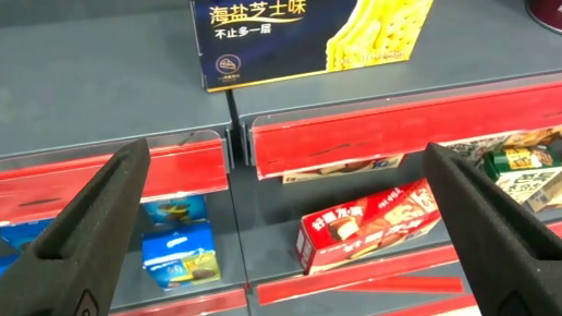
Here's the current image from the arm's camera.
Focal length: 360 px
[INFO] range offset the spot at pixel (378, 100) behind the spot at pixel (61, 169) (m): 0.03
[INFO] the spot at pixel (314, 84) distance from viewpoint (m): 0.25
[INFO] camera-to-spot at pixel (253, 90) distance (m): 0.24
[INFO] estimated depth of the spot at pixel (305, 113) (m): 0.24
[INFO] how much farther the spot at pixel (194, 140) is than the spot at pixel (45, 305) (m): 0.16
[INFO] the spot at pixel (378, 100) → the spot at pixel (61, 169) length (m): 0.21
